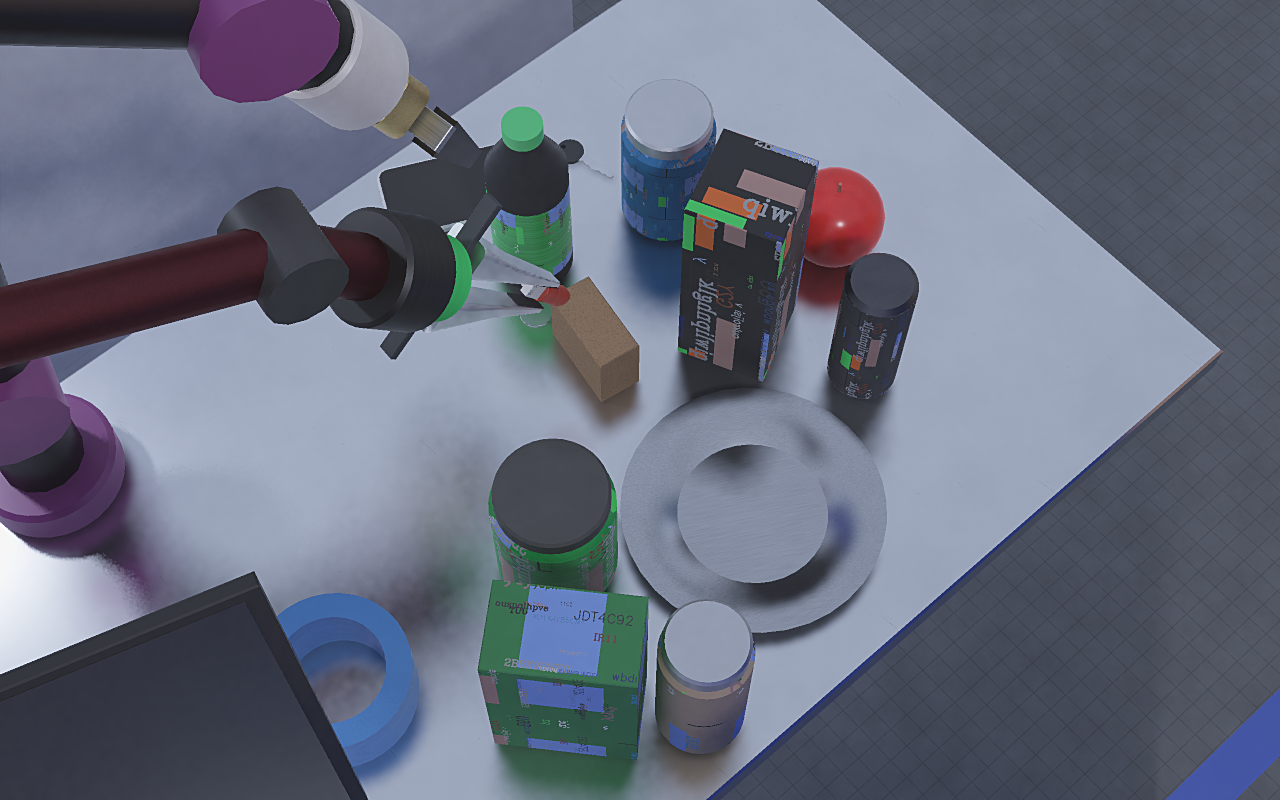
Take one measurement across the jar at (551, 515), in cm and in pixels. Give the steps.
Physical span ≈ 8.5 cm
Edge pixels: (489, 515), (616, 515)
Span in the image = 616 − 489 = 127 px
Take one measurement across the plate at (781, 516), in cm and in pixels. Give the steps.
Physical span ≈ 19.5 cm
Edge pixels: (628, 467), (881, 548)
Span in the image = √((881 − 628)² + (548 − 467)²) = 266 px
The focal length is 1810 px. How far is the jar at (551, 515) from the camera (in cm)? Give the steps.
Distance from the camera = focal length × physical span / span in the image = 1810 × 8.5 / 127 = 121.1 cm
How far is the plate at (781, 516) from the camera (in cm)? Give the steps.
Distance from the camera = focal length × physical span / span in the image = 1810 × 19.5 / 266 = 132.7 cm
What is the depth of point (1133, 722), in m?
2.19
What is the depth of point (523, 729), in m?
1.22
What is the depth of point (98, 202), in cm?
166.9
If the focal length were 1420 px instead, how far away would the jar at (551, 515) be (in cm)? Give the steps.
Distance from the camera = focal length × physical span / span in the image = 1420 × 8.5 / 127 = 95.0 cm
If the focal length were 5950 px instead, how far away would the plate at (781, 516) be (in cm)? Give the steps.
Distance from the camera = focal length × physical span / span in the image = 5950 × 19.5 / 266 = 436.2 cm
